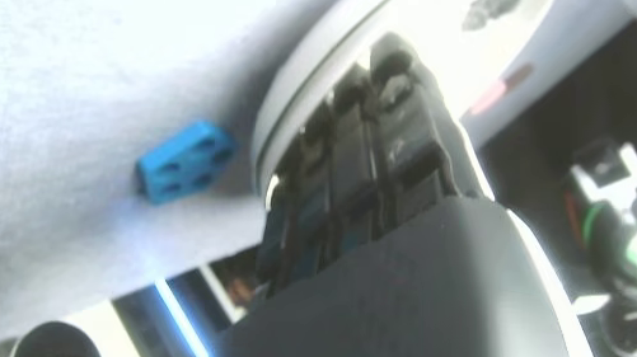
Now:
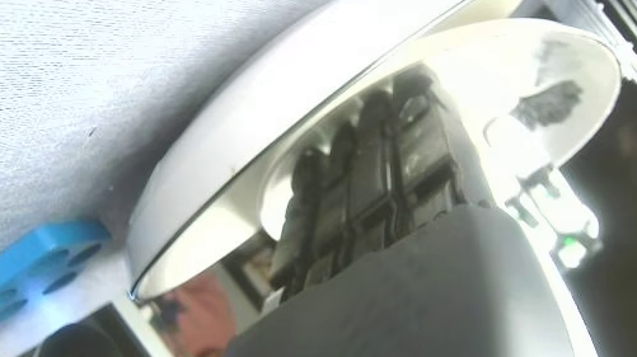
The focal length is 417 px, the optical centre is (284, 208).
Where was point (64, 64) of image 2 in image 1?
out of view
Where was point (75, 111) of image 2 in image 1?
[239, 19]
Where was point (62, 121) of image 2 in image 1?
[232, 25]
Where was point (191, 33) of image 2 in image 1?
out of view
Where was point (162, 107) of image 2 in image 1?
[284, 31]
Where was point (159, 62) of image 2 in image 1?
out of view
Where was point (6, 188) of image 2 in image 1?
[194, 72]
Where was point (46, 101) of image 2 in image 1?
[228, 5]
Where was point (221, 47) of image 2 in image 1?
out of view
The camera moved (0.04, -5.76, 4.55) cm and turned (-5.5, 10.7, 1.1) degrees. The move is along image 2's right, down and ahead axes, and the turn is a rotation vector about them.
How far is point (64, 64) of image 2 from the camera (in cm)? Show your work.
Same point in image 1: out of view, so can't triangulate
Estimated depth ≈ 7.4 cm
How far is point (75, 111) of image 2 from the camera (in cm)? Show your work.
Same point in image 1: (239, 19)
Lens distortion: small
With the camera's turn undone = (239, 19) rotated by (5.5, -10.7, -1.1) degrees = (149, -39)
Shift in y = -39 − 111 = -150 px
Pixels from centre = -39 − 208 = -247 px
Depth = (focal length × move down − pixels from centre × move ahead) ÷ shift = (417 × (-5.76) − (-247) × 4.55) ÷ (-150) = (-2401.92 − (-1123.85)) ÷ (-150) = -1278.07 ÷ (-150) = 8.5 cm
